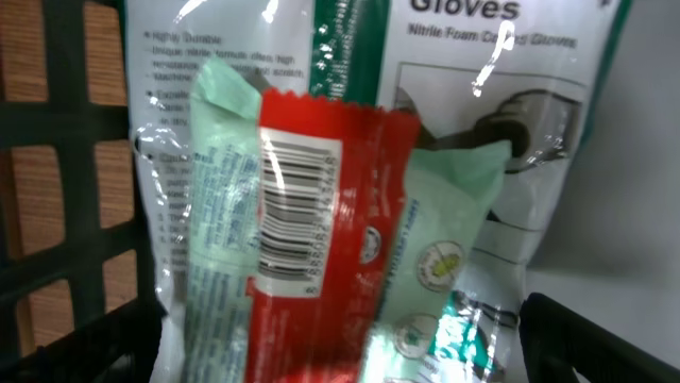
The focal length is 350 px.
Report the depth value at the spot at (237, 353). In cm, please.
Close to 8.2cm.
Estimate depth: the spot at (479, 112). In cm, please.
The depth is 8.9cm.
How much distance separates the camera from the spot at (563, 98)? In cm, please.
Approximately 8.5cm.
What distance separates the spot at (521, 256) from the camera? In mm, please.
It's about 93mm away.
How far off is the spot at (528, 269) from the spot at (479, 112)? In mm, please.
Approximately 57mm.
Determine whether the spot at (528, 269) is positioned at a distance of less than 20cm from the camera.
yes
